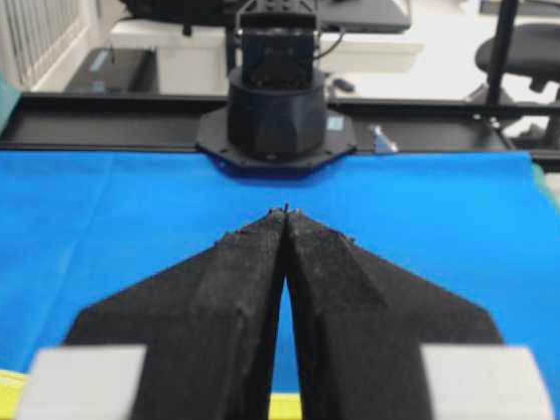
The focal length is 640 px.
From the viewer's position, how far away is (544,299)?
1.944 feet

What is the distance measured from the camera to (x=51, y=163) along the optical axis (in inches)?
31.44

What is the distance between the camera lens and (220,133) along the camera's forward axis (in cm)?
81.5

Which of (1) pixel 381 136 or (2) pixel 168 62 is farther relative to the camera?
(2) pixel 168 62

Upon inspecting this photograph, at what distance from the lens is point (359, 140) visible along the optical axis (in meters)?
0.848

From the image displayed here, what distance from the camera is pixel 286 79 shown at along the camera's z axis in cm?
70.0

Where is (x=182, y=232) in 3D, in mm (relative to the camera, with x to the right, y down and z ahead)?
(-103, 23, 677)

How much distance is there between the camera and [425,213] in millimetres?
716

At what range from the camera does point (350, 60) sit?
4.279ft

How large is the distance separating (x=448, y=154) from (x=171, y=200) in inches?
13.61

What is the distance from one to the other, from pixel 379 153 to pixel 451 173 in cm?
9.3

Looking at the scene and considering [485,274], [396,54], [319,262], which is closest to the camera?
[319,262]

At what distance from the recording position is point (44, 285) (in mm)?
598

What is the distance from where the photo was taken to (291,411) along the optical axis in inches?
18.15

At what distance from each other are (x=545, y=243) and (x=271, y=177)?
0.310 metres

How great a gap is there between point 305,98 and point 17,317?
372 millimetres

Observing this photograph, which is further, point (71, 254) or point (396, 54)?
point (396, 54)

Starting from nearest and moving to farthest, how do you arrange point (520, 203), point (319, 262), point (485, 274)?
point (319, 262) → point (485, 274) → point (520, 203)

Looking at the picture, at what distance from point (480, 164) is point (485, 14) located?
139.18 inches

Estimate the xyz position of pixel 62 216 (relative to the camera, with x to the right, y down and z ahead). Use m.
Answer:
(-0.239, 0.007, 0.701)

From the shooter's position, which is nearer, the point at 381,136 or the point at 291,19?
the point at 291,19

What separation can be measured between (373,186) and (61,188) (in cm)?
36.8

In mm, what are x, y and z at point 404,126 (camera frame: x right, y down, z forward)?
(172, -116, 889)
